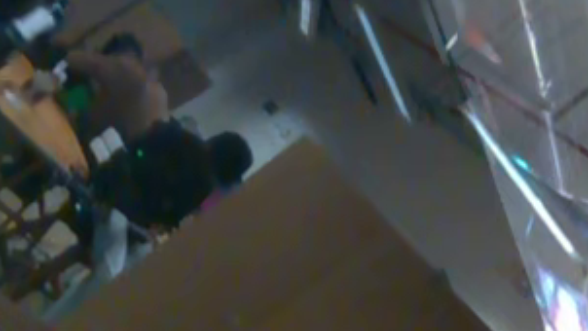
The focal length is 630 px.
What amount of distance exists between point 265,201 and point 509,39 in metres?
0.722

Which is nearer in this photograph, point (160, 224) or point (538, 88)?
point (160, 224)

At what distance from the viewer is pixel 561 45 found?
113.5 cm

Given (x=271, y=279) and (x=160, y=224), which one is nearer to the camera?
(x=160, y=224)

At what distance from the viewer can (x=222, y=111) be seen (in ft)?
1.927

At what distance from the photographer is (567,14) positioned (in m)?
1.067

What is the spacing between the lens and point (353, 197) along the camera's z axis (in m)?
0.702

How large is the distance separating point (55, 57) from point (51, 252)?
0.168 meters

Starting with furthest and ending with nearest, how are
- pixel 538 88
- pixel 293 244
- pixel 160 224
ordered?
pixel 538 88, pixel 293 244, pixel 160 224

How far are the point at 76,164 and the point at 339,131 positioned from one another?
25.6 cm

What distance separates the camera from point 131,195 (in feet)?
1.889

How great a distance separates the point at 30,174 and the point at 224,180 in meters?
0.168

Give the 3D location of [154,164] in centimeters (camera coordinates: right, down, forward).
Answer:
(-12.0, 0.0, 57.7)

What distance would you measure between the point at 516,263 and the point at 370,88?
1.331 feet

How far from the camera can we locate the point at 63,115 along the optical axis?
52.3 centimetres

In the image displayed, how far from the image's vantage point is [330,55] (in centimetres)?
62.0

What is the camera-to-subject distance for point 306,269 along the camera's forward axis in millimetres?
706

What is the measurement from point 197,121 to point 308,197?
15.5cm

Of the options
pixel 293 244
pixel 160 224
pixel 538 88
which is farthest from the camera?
pixel 538 88

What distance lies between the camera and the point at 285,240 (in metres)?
0.678

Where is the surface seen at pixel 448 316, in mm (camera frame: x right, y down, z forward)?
(217, 211, 863)

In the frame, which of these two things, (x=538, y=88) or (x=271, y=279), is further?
(x=538, y=88)

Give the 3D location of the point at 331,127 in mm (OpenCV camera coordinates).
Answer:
(41, -39, 652)
